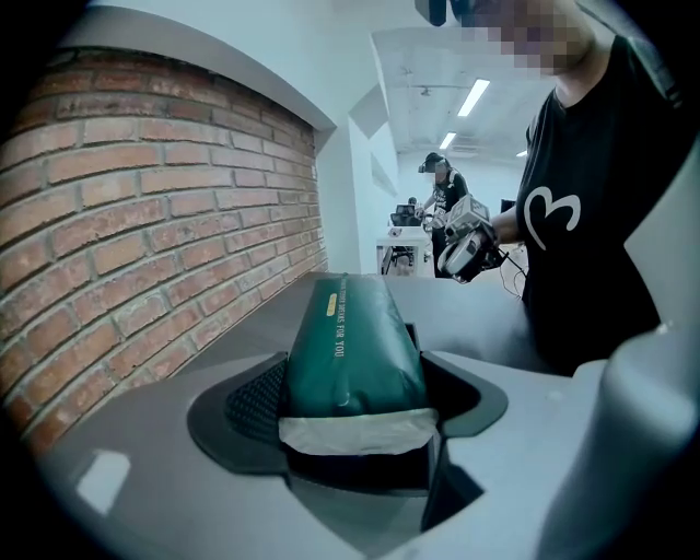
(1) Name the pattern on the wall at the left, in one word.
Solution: Brick
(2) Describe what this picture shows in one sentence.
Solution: A gripper with dark jaws holds a green packet over a grey surface beside a wall, while people in black shirts stand in a bright white room.
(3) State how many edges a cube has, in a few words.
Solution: Twelve edges
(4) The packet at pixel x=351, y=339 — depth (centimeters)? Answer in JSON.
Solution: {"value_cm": 10.0}
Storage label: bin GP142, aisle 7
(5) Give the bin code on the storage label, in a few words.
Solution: GP142
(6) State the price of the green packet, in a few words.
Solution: Can't tell from the photo.
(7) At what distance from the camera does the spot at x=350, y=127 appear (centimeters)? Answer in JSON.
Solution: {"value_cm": 62.4}
